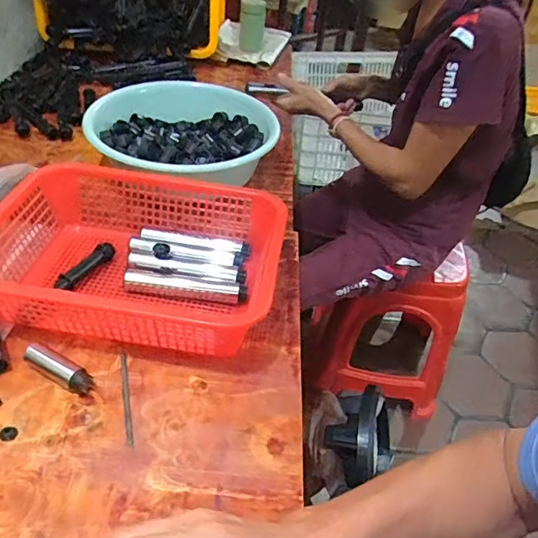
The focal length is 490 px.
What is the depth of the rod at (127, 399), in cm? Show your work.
Endpoints: (122, 353), (130, 446)
Real size ≈ 9.6 cm
Size in the image = √((130 − 122)² + (446 − 353)²) = 93 px
Depth = focal length × real size / size in the image = 490 × 9.6 / 93 = 50.6 cm
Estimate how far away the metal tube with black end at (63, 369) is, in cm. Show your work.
Endpoints: (27, 346), (93, 390)
Real size ≈ 8.2 cm
Size in the image = √((93 − 27)² + (390 − 346)²) = 79 px
Depth = focal length × real size / size in the image = 490 × 8.2 / 79 = 50.9 cm
